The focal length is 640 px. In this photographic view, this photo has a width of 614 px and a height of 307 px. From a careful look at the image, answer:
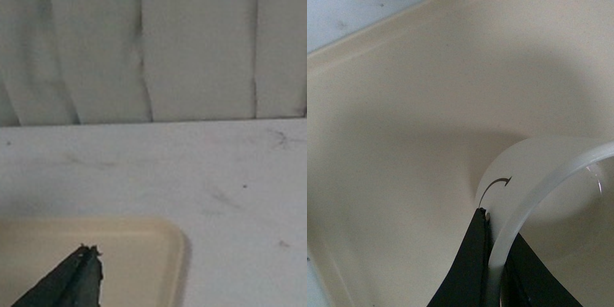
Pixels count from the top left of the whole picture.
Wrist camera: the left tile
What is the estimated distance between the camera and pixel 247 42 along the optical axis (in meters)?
0.563

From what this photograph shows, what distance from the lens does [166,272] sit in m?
0.473

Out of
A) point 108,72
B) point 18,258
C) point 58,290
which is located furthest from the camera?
point 108,72

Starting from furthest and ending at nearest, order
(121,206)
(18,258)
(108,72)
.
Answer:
(108,72) → (121,206) → (18,258)

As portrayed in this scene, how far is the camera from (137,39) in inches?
22.66

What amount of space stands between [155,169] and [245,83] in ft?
0.385

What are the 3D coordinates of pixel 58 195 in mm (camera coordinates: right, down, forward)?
(-79, 34, 572)

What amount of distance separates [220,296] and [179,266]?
3.6cm

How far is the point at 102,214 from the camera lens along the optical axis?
544 mm

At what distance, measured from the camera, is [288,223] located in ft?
1.653

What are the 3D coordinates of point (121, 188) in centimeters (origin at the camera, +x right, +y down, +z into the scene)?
(-2.5, 3.0, 57.0)

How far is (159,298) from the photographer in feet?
1.488

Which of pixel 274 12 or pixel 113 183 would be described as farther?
pixel 113 183

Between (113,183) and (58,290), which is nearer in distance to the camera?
(58,290)

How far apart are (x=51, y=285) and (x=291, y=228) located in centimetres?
42.5

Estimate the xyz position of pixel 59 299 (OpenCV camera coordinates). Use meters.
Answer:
(-0.012, 0.019, 0.089)

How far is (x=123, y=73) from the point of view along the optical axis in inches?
23.72

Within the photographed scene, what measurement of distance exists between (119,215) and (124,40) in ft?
0.509

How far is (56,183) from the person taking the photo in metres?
0.585

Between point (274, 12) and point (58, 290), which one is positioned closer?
point (58, 290)

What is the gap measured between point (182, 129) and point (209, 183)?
0.095 m

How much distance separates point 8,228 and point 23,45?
0.545 feet

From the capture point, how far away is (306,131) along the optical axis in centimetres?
60.9
